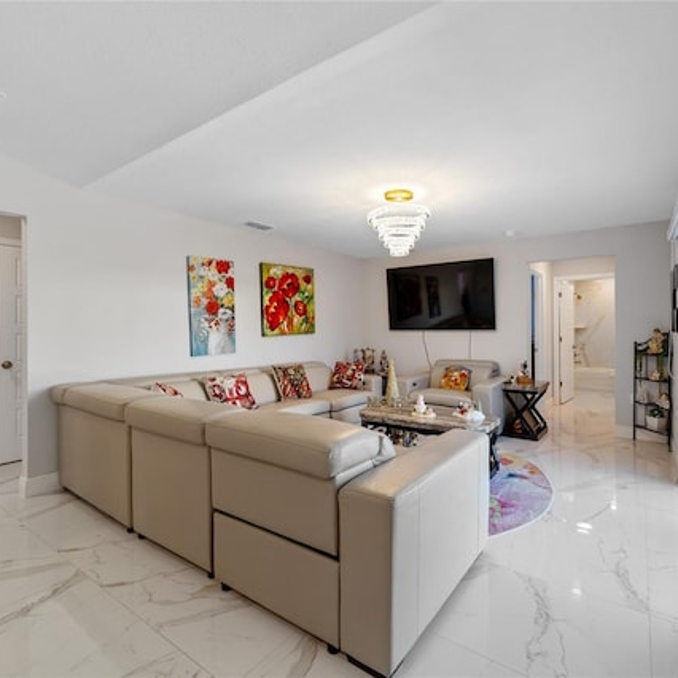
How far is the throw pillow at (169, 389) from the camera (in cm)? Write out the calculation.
Edges: (152, 388), (183, 395)
Real span ≈ 27.3 cm
Apparent span = √((183 - 152)² + (395 - 388)²) = 32 px
Focal length ≈ 420 px
Depth = focal length × real span / apparent span = 420 × 27.3 / 32 = 358.3 cm
